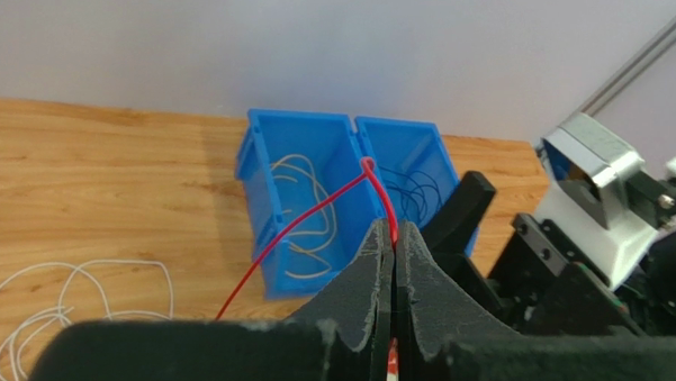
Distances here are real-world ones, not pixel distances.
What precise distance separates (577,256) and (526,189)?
81.8cm

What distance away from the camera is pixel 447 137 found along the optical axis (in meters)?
0.986

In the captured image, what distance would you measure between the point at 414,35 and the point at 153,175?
42.8cm

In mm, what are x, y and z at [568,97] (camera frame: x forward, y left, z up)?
(976, -492, 199)

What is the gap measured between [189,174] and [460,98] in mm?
500

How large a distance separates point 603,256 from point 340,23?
1.813 ft

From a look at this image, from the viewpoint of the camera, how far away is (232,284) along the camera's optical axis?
0.645 meters

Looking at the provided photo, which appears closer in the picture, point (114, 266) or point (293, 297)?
point (114, 266)

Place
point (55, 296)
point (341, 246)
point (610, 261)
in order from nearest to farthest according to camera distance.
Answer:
point (610, 261) → point (55, 296) → point (341, 246)

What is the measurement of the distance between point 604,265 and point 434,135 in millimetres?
595

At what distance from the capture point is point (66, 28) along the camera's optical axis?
606 mm

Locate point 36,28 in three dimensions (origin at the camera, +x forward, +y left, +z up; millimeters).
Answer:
(599, 347, 189)

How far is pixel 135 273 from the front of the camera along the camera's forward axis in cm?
61.0

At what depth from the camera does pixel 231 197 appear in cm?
71.7

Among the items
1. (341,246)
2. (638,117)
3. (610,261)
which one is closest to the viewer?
(610,261)

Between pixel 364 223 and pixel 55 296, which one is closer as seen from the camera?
pixel 55 296

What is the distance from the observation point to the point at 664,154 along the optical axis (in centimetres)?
87.0

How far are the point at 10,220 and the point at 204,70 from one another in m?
0.293

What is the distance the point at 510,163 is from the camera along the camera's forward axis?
1020 mm

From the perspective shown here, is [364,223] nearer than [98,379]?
No

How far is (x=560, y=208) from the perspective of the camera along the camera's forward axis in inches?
9.43

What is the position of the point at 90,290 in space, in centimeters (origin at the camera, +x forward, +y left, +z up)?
(58.1, 27.3, -11.1)

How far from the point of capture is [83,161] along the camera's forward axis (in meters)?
0.667
